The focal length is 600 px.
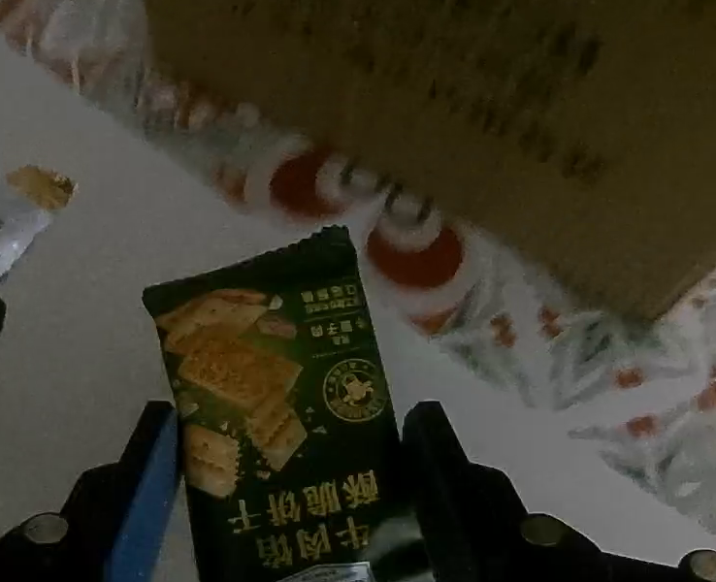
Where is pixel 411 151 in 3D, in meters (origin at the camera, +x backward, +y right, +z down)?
(-0.193, 0.018, -0.045)

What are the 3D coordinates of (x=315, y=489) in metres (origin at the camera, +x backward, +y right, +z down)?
(-0.105, -0.007, 0.036)

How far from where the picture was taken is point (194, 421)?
0.108m

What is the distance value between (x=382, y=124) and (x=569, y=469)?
124 millimetres

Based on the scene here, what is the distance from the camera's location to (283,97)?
0.208m

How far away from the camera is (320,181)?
214mm

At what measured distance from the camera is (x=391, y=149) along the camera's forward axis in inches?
7.80

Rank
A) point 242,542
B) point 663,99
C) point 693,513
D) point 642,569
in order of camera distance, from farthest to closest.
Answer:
1. point 693,513
2. point 663,99
3. point 242,542
4. point 642,569

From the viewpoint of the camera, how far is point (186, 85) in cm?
23.5

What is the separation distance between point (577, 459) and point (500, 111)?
0.343 feet

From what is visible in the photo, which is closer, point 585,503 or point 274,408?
point 274,408

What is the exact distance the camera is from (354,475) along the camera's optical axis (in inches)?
4.19

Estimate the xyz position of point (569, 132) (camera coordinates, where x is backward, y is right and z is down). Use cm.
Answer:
(-14.9, 5.7, -4.1)

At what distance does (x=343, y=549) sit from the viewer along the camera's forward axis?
100 millimetres

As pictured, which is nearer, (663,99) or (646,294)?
(663,99)

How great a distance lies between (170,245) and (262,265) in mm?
83

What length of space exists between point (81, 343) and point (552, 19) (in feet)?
0.535

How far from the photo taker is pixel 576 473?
0.544ft

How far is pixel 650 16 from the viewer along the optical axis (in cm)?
11.0

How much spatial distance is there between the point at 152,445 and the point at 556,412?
126 millimetres

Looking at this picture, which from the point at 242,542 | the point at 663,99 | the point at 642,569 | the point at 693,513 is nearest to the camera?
the point at 642,569

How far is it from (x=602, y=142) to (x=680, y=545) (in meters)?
0.124

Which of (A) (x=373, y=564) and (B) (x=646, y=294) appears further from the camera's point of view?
(B) (x=646, y=294)
